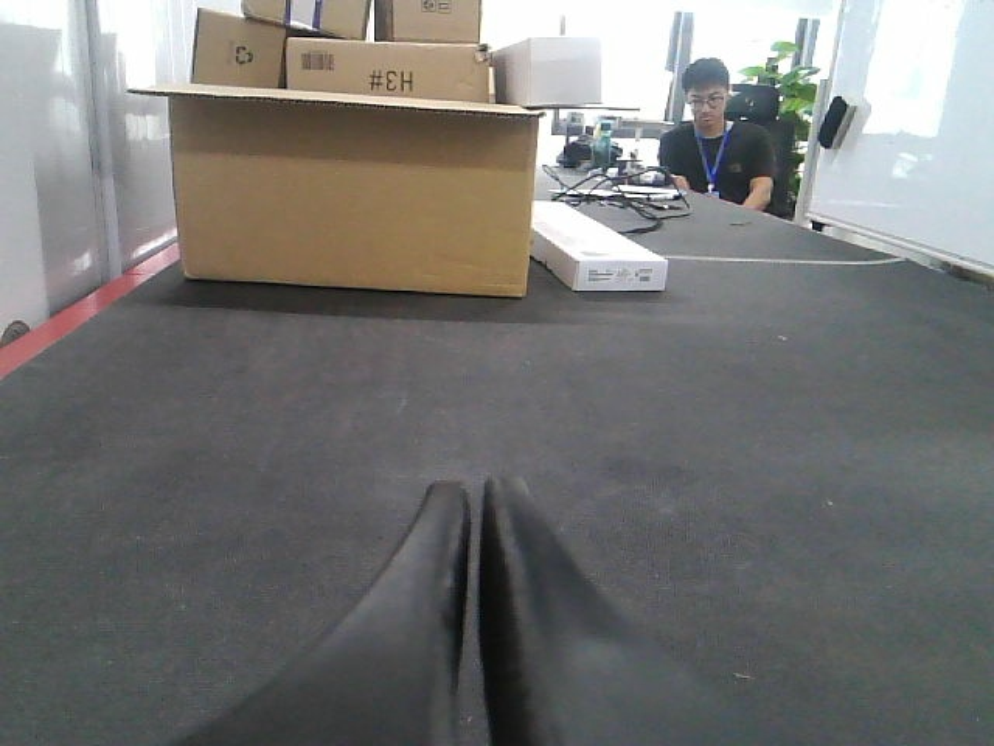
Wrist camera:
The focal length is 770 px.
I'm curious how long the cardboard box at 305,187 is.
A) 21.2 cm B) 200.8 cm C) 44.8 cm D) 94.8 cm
C
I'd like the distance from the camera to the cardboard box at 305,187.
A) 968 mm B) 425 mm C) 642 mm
A
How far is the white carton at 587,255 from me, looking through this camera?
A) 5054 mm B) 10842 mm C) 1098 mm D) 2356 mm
C
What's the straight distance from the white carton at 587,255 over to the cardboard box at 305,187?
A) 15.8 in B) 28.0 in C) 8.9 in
A
